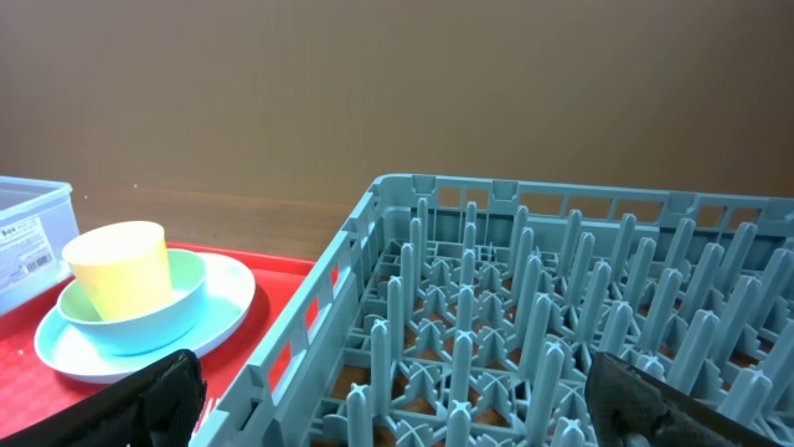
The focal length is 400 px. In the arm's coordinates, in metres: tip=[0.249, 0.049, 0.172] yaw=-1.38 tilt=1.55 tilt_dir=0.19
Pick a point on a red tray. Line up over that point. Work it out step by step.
Red tray: at (37, 391)
Going straight down, the gripper lands: below the picture
Error right in the picture ≈ -0.279 m
Error up in the picture ≈ 0.153 m
Picture right, in the arm's axes = (cos(yaw), sin(yaw)) = (cos(-1.38), sin(-1.38)) = (0.190, -0.982)
Picture up, in the arm's axes = (-sin(yaw), cos(yaw)) = (0.982, 0.190)
Move = error right * picture right + error up * picture up = -0.279 * (0.190, -0.982) + 0.153 * (0.982, 0.190) = (0.097, 0.303) m
Target = tip + move = (0.249, 0.049) + (0.097, 0.303) = (0.346, 0.352) m
Distance to move = sqrt(0.097^2 + 0.303^2) = 0.318 m
Lined up to begin with (within 0.02 m)? 0.318 >= 0.02, so no
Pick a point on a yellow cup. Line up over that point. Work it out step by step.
Yellow cup: at (117, 255)
Going straight down, the gripper lands: below the picture
Error right in the picture ≈ -0.228 m
Error up in the picture ≈ 0.211 m
Picture right, in the arm's axes = (cos(yaw), sin(yaw)) = (cos(-1.38), sin(-1.38)) = (0.190, -0.982)
Picture up, in the arm's axes = (-sin(yaw), cos(yaw)) = (0.982, 0.190)
Move = error right * picture right + error up * picture up = -0.228 * (0.190, -0.982) + 0.211 * (0.982, 0.190) = (0.164, 0.264) m
Target = tip + move = (0.249, 0.049) + (0.164, 0.264) = (0.413, 0.313) m
Distance to move = sqrt(0.164^2 + 0.264^2) = 0.311 m
Lined up to begin with (within 0.02 m)? 0.311 >= 0.02, so no
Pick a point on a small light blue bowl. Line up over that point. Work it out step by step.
Small light blue bowl: at (133, 335)
Going straight down, the gripper lands: below the picture
Error right in the picture ≈ -0.208 m
Error up in the picture ≈ 0.177 m
Picture right, in the arm's axes = (cos(yaw), sin(yaw)) = (cos(-1.38), sin(-1.38)) = (0.190, -0.982)
Picture up, in the arm's axes = (-sin(yaw), cos(yaw)) = (0.982, 0.190)
Move = error right * picture right + error up * picture up = -0.208 * (0.190, -0.982) + 0.177 * (0.982, 0.190) = (0.134, 0.238) m
Target = tip + move = (0.249, 0.049) + (0.134, 0.238) = (0.383, 0.287) m
Distance to move = sqrt(0.134^2 + 0.238^2) = 0.273 m
Lined up to begin with (within 0.02 m)? 0.273 >= 0.02, so no
